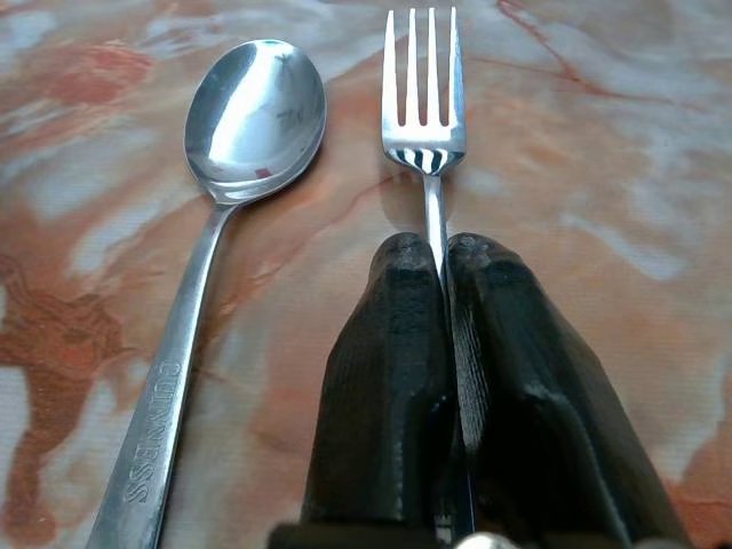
(1) Would you say the point at x=360, y=235 lies more than 11 in from where the camera is?
Solution: no
(2) What's the camera's distance to the point at x=415, y=243 (inches)? Answer in a sentence.
Solution: The point at x=415, y=243 sits about 3.7 in away.
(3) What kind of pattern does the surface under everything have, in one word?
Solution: Marbled
(4) I need to know which of the point at x=502, y=268 and the point at x=410, y=138 is farther from the camera. Answer in a sentence.
Solution: The more distant is the point at x=410, y=138.
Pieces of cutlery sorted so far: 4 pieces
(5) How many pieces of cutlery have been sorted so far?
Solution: 4 pieces
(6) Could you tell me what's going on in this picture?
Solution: A gripper with two black fingers is holding a metal fork, with a metal spoon lying beside it on a marble-patterned surface.
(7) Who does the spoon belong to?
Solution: I can't tell from the photo.
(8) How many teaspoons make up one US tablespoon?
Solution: Three teaspoons
